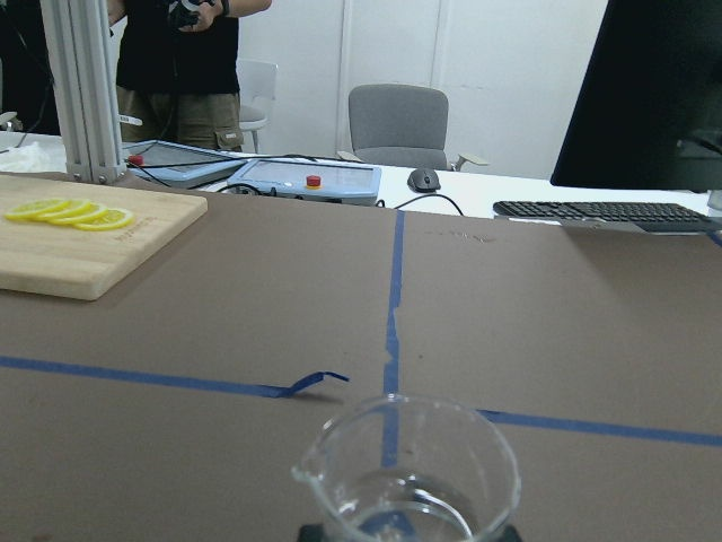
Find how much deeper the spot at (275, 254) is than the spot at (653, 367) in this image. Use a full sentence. The extra depth of the spot at (275, 254) over the spot at (653, 367) is 13.7 cm.
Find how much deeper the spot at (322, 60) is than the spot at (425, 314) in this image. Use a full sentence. The extra depth of the spot at (322, 60) over the spot at (425, 314) is 196.9 cm.
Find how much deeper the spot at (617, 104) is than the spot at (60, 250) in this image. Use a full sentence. The extra depth of the spot at (617, 104) over the spot at (60, 250) is 22.6 cm.
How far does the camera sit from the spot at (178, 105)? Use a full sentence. Relative to the camera, the spot at (178, 105) sits at a depth of 160.4 cm.
